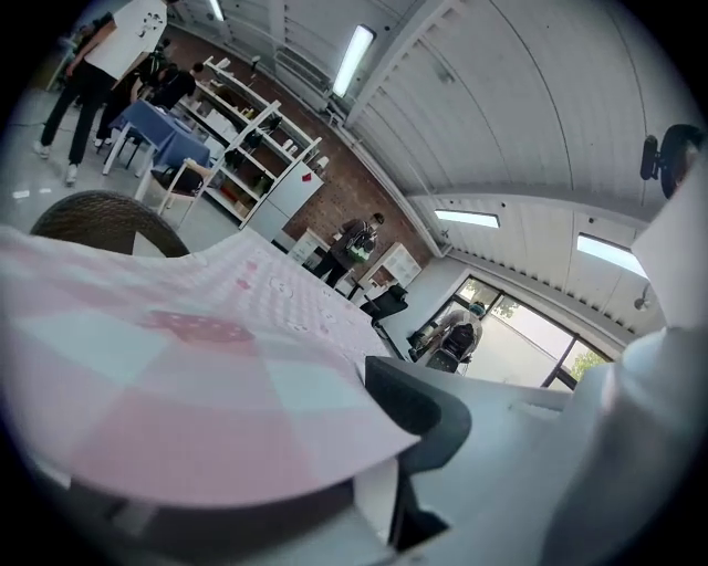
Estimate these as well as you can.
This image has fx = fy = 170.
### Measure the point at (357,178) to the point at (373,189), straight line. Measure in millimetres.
Approximately 395 mm.

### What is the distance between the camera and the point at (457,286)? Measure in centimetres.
Approximately 344.1 cm.

